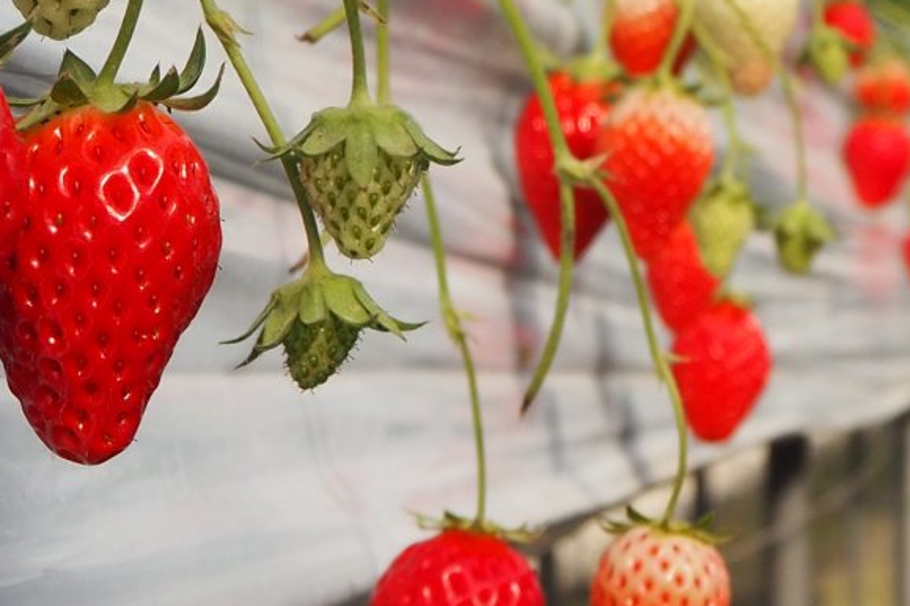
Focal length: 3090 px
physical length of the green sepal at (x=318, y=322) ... 2.8 cm
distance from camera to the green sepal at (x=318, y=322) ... 44.6 cm
